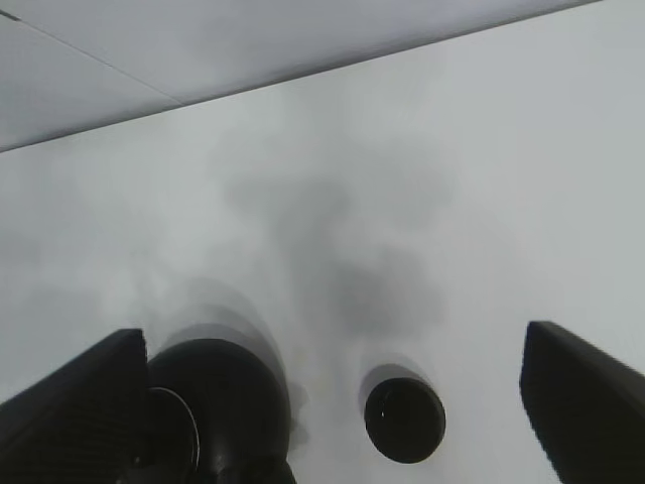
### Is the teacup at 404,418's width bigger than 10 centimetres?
No

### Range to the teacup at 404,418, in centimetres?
Around 33 centimetres

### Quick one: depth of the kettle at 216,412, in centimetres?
Around 32 centimetres

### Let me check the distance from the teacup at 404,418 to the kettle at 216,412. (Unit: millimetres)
Around 121 millimetres

